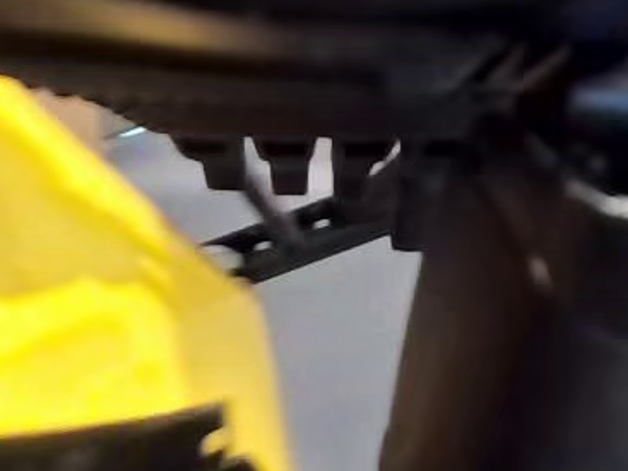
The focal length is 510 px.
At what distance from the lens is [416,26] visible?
5.0 cm

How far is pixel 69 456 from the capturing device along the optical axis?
79 mm

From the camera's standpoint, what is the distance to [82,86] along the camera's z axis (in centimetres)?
5.9

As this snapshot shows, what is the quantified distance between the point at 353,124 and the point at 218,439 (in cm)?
6.8

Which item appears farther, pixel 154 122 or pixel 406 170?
pixel 406 170

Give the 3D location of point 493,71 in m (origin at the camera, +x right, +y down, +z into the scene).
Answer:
(0.020, -0.018, 0.055)

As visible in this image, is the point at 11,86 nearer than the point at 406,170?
No

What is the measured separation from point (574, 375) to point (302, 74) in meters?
0.041

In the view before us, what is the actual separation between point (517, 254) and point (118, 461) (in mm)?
69

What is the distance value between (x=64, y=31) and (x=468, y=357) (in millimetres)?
57

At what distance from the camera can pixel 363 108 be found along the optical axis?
0.064 meters

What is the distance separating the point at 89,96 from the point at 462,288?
50 mm

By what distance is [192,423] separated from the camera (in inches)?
3.89

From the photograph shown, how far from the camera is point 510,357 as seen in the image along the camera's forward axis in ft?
0.175

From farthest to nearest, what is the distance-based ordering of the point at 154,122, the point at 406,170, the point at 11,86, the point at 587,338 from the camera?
the point at 11,86 → the point at 406,170 → the point at 154,122 → the point at 587,338

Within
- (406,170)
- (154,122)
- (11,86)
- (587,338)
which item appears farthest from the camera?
(11,86)

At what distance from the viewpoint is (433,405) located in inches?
2.64

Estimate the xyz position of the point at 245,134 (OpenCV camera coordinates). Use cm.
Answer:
(-1.0, -1.5, 7.7)

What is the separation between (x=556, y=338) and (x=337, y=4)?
3.8 cm

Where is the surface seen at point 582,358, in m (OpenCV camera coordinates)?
(0.025, 0.012, 0.047)

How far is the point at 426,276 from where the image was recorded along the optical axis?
0.231ft

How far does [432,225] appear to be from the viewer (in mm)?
68
